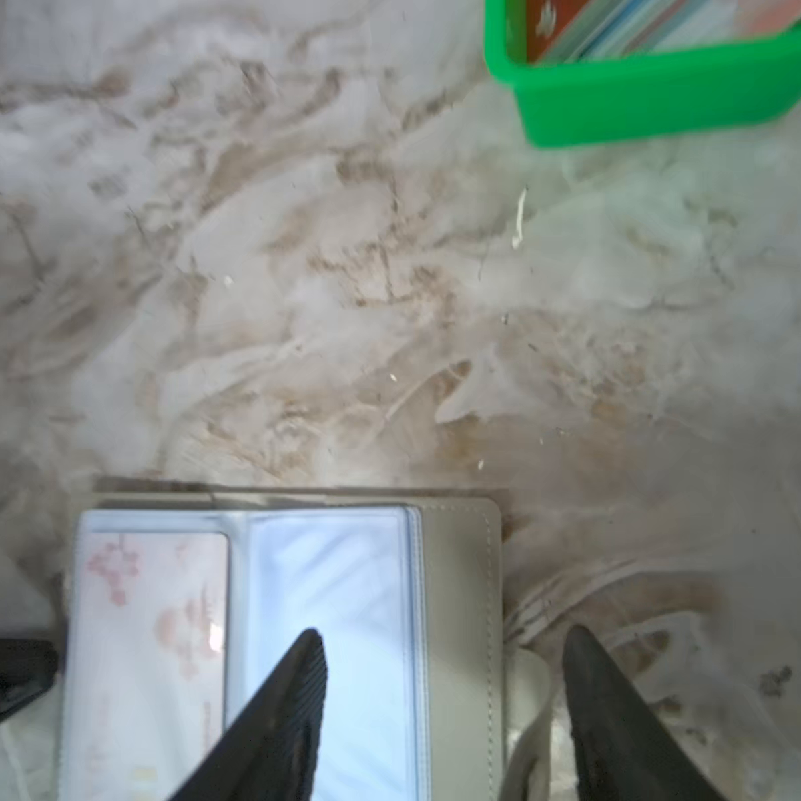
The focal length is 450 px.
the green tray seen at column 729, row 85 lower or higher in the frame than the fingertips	Higher
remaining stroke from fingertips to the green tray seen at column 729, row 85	7.5 cm
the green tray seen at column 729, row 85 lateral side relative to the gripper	Right
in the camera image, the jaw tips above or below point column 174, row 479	Below
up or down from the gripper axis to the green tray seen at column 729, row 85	Up
